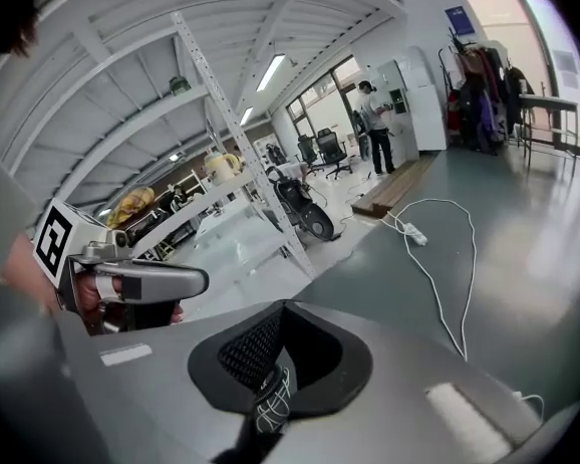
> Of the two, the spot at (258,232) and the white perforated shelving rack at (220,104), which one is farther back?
spot at (258,232)
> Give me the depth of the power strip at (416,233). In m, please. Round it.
0.77
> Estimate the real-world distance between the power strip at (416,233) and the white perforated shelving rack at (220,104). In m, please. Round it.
1.22
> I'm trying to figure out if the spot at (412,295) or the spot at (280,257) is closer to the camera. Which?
spot at (412,295)
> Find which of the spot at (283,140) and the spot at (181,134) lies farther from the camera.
spot at (283,140)
